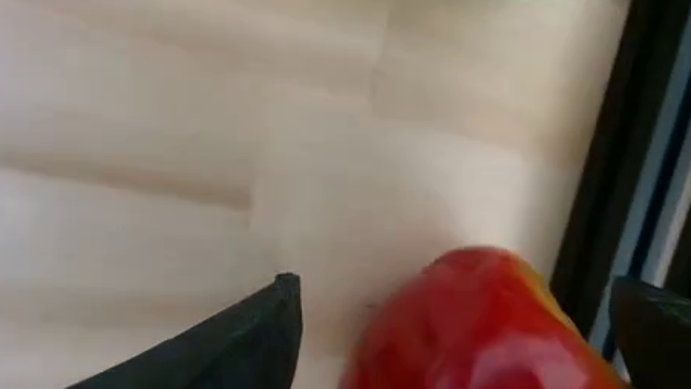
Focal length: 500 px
**Is your hand currently to the left of the black frame rail seen at (x=651, y=161)? Write 1 for yes and 0 for no.**
1

**Where the black frame rail seen at (x=651, y=161) is the reference, is the red fruit seen at (x=484, y=375) right or left of it in the photo?**
Left.

**Up or down in the image: which way must the black frame rail seen at (x=651, y=161) move to reach the red fruit seen at (x=484, y=375)?**
Down.

**To reach where the black frame rail seen at (x=651, y=161) sits, must the red fruit seen at (x=484, y=375) move closer to the camera or farther from the camera?**
Farther.

